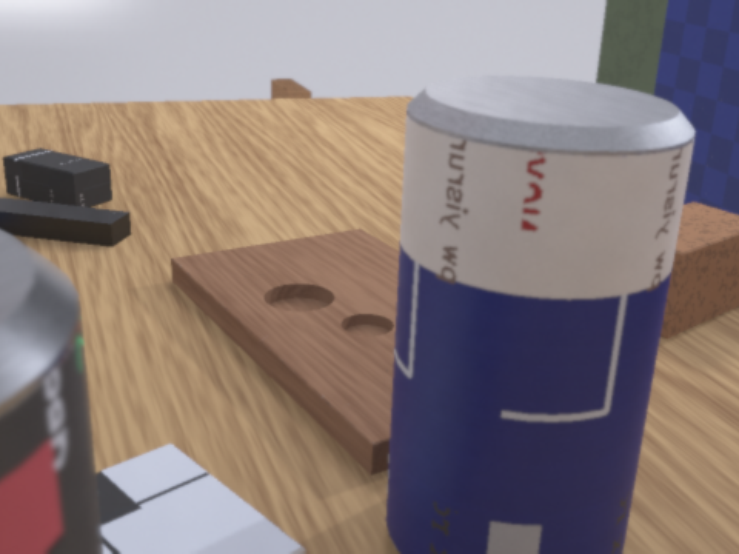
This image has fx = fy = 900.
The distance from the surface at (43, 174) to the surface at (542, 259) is 0.38 meters.
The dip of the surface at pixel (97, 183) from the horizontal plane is 90°.
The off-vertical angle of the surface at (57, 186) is 0°.
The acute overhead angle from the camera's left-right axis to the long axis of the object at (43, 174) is 30°.
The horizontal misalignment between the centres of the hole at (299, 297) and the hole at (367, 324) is 0.04 meters.
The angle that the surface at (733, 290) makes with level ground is 90°.
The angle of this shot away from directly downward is 68°.
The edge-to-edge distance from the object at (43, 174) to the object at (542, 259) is 0.29 meters.
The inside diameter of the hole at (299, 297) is 0.03 meters.
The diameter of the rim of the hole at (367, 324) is 0.02 meters.
